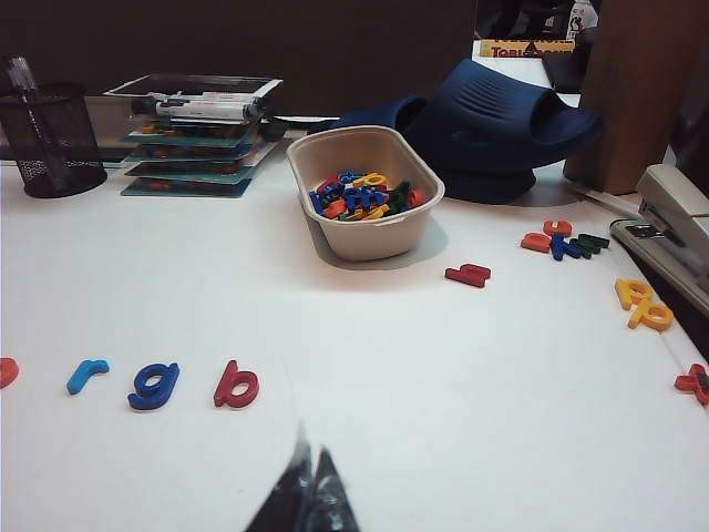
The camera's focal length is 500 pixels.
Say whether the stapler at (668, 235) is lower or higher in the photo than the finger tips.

higher

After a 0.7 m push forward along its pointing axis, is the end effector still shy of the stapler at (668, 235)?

nope

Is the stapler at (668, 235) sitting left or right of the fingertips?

right

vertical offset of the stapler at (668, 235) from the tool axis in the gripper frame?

down 0.114 m

